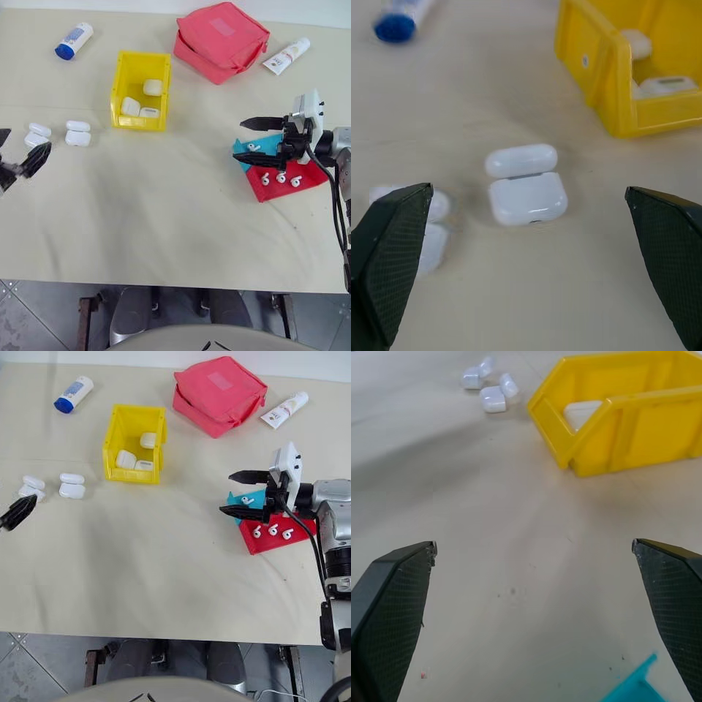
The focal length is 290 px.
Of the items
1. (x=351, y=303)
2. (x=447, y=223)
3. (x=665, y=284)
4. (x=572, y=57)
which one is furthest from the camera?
(x=572, y=57)

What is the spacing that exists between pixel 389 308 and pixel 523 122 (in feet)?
0.704

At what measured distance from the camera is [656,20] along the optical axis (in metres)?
0.322

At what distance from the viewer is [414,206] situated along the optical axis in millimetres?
83

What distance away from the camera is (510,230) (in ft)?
0.620

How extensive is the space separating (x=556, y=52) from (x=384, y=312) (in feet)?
1.043

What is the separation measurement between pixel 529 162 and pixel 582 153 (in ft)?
0.180

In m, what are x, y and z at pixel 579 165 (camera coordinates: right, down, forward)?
(0.042, -0.008, 0.231)

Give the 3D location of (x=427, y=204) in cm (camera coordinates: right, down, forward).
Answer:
(-3.4, 1.0, 9.8)

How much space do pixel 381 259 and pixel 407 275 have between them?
0.055 feet

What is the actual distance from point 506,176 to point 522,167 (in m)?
0.013

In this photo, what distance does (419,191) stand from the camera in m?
0.088

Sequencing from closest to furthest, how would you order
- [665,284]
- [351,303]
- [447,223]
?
[351,303] → [665,284] → [447,223]

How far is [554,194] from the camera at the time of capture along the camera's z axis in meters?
0.193

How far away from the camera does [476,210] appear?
0.649 ft

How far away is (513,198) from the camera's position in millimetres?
190

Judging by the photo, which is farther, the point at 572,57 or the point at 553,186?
the point at 572,57

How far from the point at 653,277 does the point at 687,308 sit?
1.5cm

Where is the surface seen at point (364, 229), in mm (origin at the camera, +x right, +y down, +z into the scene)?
(-37, 12, 64)

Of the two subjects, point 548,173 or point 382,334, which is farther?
point 548,173

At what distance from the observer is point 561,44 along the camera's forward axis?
1.012ft

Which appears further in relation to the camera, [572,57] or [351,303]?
[572,57]

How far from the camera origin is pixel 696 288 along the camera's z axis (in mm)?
68
